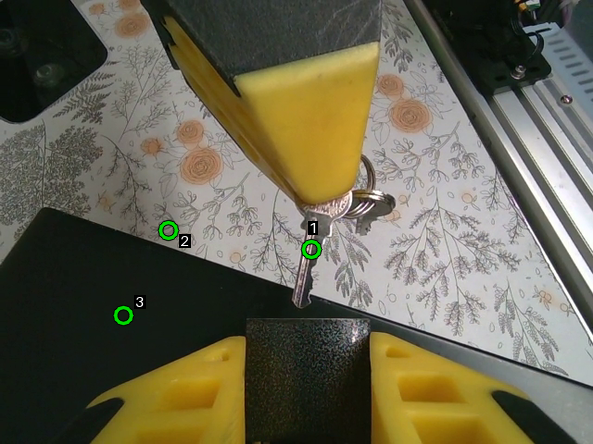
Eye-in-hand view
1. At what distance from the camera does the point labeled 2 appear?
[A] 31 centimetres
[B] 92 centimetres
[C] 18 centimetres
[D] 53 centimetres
A
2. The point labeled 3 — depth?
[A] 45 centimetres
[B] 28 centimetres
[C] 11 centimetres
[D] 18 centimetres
C
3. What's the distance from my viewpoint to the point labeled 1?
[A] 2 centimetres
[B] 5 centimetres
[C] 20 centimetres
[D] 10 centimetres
D
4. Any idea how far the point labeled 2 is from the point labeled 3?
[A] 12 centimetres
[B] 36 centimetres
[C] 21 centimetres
C
